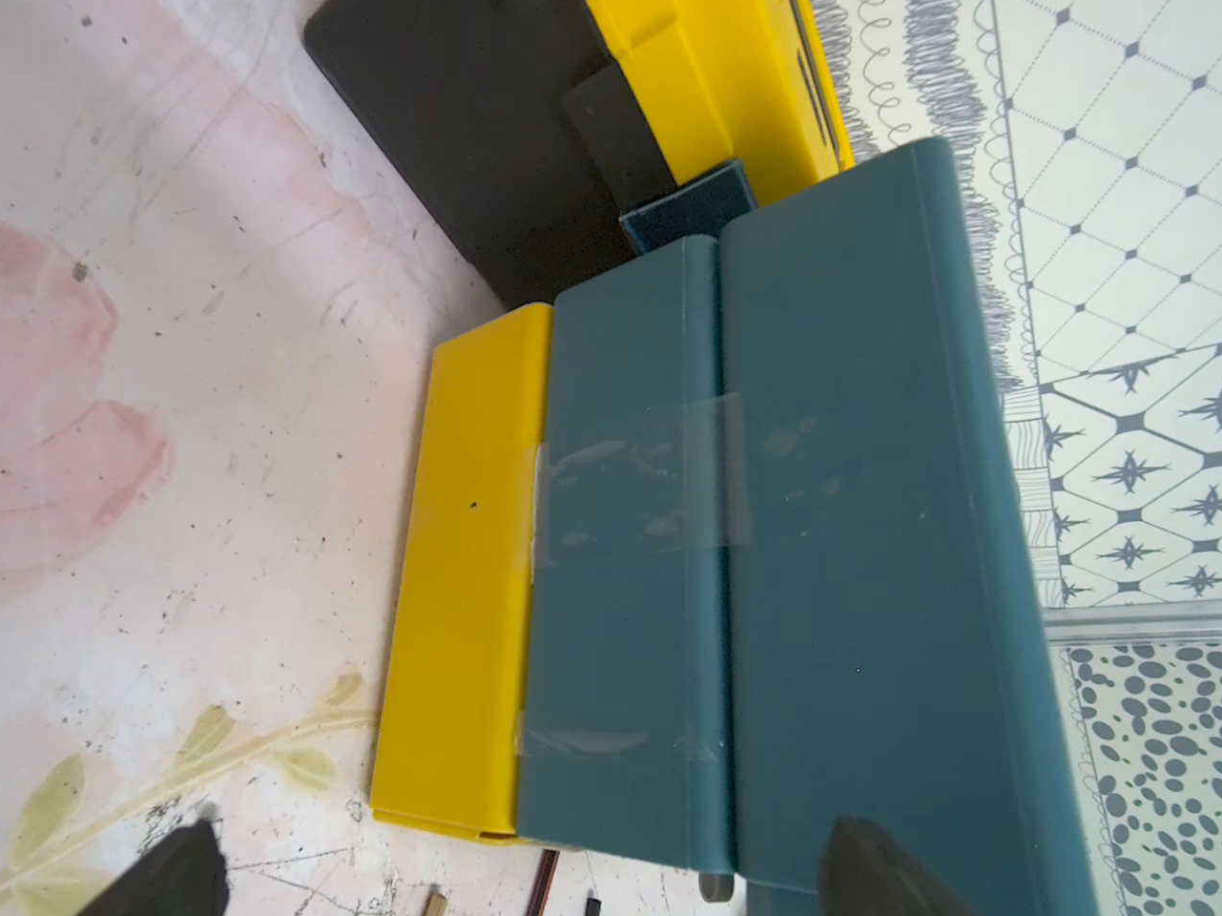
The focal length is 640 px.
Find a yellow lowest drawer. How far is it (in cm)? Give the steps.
Position in the image: (444, 781)
Edges: (441, 832), (478, 328)
Size in the image = sqrt((478 - 441)^2 + (832 - 328)^2) = 505 px
Actual size: about 20.1 cm
Distance from the camera = focal length * actual size / size in the image = 640 * 20.1 / 505 = 25.5 cm
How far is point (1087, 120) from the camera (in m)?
0.39
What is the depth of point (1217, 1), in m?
0.33
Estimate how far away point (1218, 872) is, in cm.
61.3
